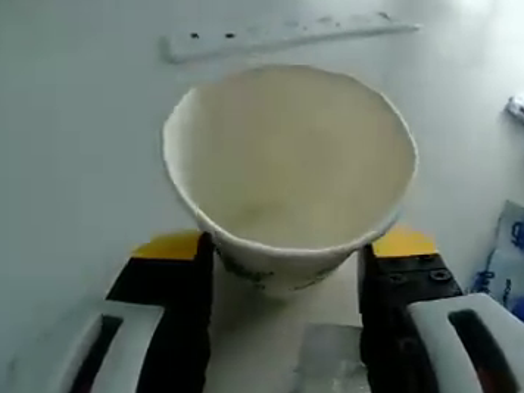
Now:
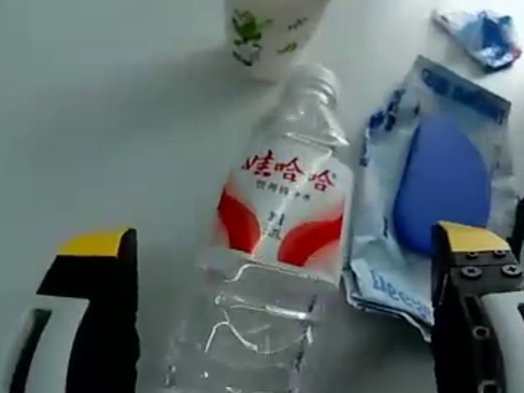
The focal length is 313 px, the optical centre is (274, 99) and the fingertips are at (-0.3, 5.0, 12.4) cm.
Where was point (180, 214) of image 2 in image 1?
out of view
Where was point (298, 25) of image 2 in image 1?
[317, 274]
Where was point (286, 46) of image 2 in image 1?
[305, 284]
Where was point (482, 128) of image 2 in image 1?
out of view
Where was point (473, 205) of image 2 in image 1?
out of view
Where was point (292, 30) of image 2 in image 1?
[310, 278]
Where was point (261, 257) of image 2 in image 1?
out of view
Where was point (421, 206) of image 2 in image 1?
out of view
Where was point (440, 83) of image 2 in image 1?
out of view
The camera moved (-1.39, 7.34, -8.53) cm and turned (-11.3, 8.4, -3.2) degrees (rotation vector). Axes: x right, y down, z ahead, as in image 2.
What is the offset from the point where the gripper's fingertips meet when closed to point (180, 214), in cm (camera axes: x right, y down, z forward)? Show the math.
Match in image 1: out of view, so can't triangulate
Estimated depth ≈ 14.5 cm
Right of the camera ≈ -4.8 cm
Down from the camera ≈ 5.8 cm
Offset = (right, down, depth) - fingertips = (-4.8, 5.8, 14.5) - (-0.3, 5.0, 12.4) = (-4.5, 0.8, 2.1) cm
Is that point where the fingertips would close? no
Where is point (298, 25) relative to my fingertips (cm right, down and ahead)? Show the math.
Match in image 1: (317, 274)
Lens distortion: large, but it mostly cancels out here
Corrected for the turn = (317, 274) rotated by (11.3, -8.4, 3.2) degrees = (262, 200)
Parallax in y = 200 - 25 = 175 px
Pixels from centre = 200 - 99 = 101 px
Depth = (focal length * move down - pixels from centre * move ahead) / parallax = (313 * 7.34 - 101 * (-8.53)) / 175 = (2297.42 - (-861.53)) / 175 = 3158.95 / 175 = 18.1 cm
Right of the camera = (x - centre x) * depth / focal length = (298 - 274) * 18.1 / 313 = 1.4 cm
Down from the camera = (y - centre y) * depth / focal length = (25 - 99) * 18.1 / 313 = -4.3 cm
Offset = (right, down, depth) - fingertips = (1.4, -4.3, 18.1) - (-0.3, 5.0, 12.4) = (1.7, -9.3, 5.7) cm
Is that point where the fingertips would close? no
